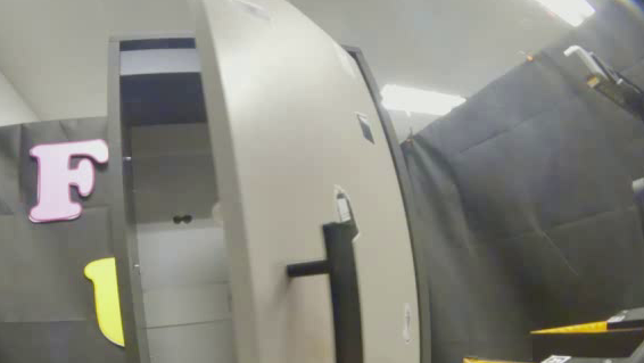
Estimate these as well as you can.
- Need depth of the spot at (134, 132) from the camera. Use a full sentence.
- The range from the camera to the spot at (134, 132) is 60 centimeters.
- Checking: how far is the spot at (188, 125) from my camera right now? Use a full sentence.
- The distance between the camera and the spot at (188, 125) comes out to 66 centimeters.
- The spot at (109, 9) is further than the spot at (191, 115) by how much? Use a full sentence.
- Behind the spot at (191, 115), at a greater camera distance, sits the spot at (109, 9), by 97 centimeters.
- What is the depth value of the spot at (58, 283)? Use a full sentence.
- The distance from the camera to the spot at (58, 283) is 69 centimeters.
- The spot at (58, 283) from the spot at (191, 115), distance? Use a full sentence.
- Measured in 3D, the distance from the spot at (58, 283) to the spot at (191, 115) is 59 centimeters.
